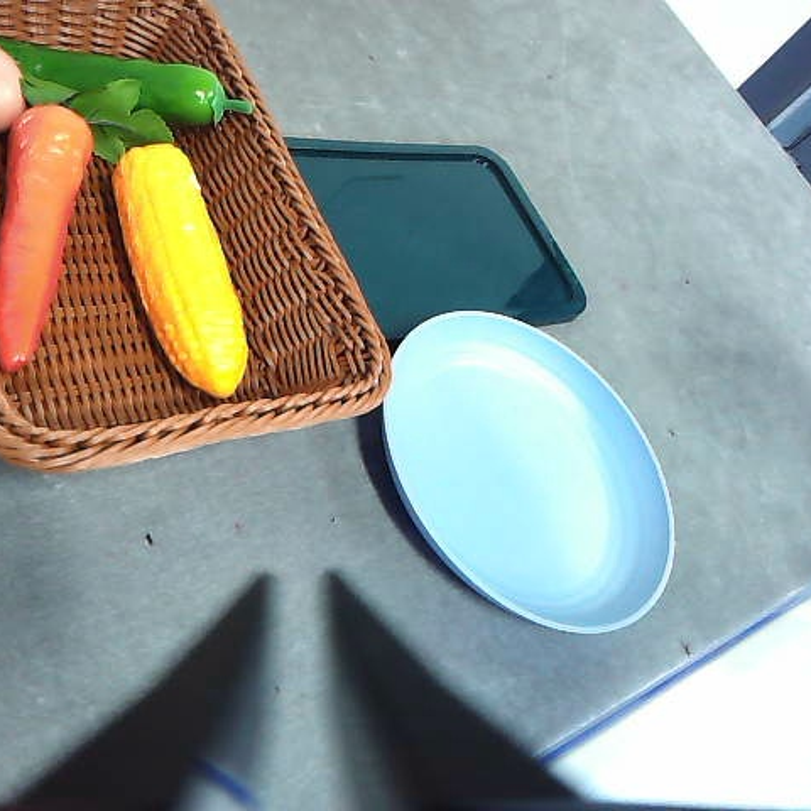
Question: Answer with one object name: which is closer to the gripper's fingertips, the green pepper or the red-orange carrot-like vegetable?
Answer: red-orange carrot-like vegetable

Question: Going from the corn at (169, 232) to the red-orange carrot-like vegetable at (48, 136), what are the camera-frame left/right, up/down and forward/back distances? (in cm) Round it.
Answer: left: 6, up: 5 and forward: 0

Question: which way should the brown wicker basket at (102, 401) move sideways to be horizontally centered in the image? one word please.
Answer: right

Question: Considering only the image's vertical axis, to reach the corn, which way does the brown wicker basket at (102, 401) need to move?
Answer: up

